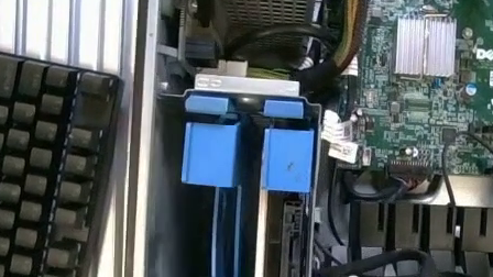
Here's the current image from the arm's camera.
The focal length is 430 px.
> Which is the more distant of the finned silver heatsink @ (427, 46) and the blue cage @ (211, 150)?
The finned silver heatsink
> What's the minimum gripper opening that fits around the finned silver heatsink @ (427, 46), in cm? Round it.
4 centimetres
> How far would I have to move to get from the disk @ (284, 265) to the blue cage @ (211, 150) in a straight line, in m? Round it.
0.06 metres
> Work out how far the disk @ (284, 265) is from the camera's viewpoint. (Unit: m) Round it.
0.19 metres
